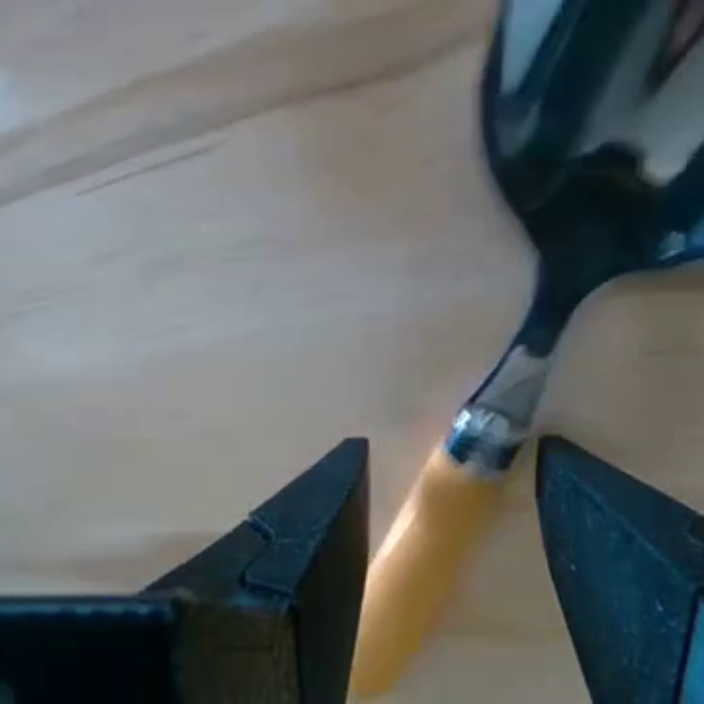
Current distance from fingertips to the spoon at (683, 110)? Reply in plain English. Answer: The distance separating the spoon at (683, 110) from the fingertips is 2.5 inches.
